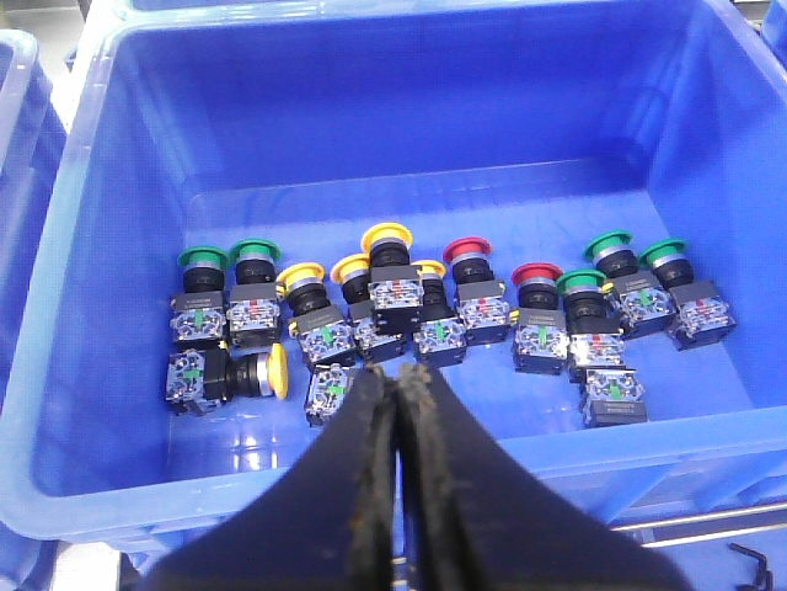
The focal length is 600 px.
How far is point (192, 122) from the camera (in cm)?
45.8
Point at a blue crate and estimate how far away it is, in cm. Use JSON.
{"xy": [531, 126], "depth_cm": 50.9}
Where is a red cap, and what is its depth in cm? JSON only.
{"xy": [534, 270], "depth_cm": 44.8}
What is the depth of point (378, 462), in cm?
8.2
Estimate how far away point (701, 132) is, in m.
0.45
